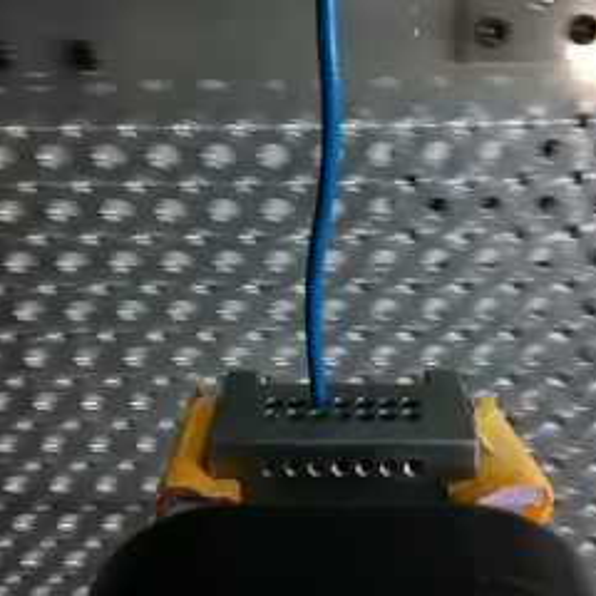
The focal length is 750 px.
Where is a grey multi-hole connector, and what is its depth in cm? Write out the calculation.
Location: (373, 450)
Opposite edges: (209, 439), (475, 436)
Size in the image = sqrt((475 - 209)^2 + (439 - 436)^2) = 266 px
Real size ≈ 4.1 cm
Depth = focal length * real size / size in the image = 750 * 4.1 / 266 = 11.6 cm
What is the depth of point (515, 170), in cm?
27.3
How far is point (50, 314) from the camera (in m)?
0.30
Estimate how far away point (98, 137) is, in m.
0.27
